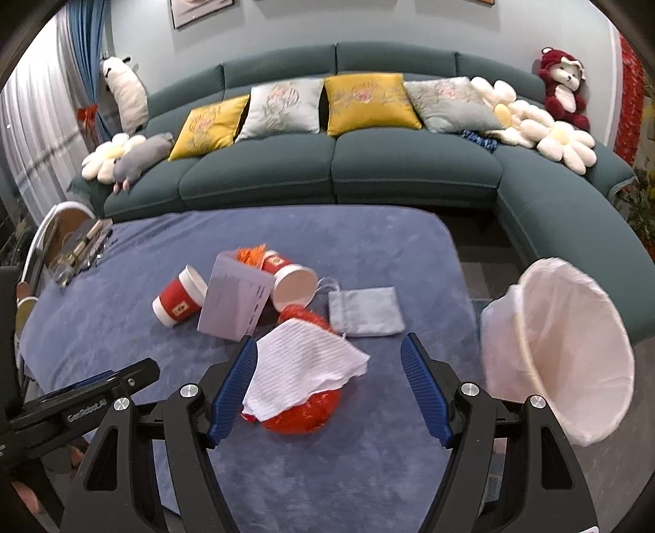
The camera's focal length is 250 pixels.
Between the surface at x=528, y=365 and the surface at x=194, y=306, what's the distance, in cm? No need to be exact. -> Approximately 42cm.
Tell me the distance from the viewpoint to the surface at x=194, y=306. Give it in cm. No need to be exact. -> I'd say 34cm.
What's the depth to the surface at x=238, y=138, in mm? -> Roughly 1110mm.
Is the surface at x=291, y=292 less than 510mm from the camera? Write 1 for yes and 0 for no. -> 1
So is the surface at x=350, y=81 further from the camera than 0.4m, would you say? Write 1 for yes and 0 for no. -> 1
